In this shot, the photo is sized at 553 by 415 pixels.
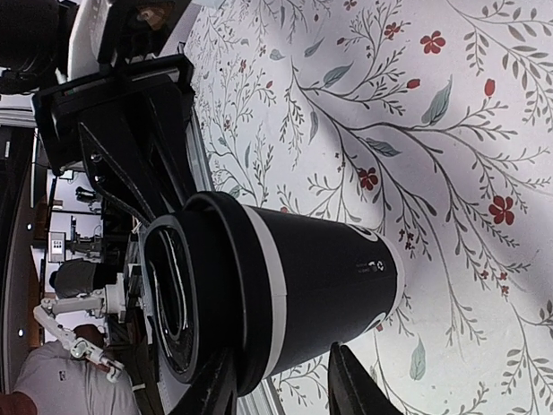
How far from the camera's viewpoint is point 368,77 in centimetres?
18.9

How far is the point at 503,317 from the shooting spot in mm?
111

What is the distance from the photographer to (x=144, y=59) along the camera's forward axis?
0.158m

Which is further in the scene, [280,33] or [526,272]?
[280,33]

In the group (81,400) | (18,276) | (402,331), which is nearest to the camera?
(402,331)

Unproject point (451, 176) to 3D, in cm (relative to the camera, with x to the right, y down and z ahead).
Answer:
(9.1, -1.6, 14.1)

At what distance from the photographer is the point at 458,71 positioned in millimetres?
135

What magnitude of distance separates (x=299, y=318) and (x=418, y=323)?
0.088 meters

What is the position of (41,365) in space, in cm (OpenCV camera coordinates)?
(-79.7, 53.8, 72.8)

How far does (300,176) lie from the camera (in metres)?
0.244

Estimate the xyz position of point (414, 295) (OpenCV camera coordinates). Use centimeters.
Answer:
(7.7, 4.9, 15.4)

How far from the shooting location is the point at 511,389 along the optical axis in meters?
0.098

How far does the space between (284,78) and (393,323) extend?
0.228 metres

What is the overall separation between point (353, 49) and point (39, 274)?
3.967 m

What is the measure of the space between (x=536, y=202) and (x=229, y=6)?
48.5 cm

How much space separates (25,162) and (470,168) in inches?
201.82

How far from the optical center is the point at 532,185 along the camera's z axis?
0.105 metres

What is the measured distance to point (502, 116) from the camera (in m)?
0.117

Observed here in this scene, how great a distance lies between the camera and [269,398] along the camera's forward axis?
259 millimetres

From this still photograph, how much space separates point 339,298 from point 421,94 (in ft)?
0.409

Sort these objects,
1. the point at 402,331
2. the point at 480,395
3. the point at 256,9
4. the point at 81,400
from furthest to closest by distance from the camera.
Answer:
the point at 81,400, the point at 256,9, the point at 402,331, the point at 480,395

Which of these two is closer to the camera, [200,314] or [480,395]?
[200,314]

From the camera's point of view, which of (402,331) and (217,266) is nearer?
(217,266)
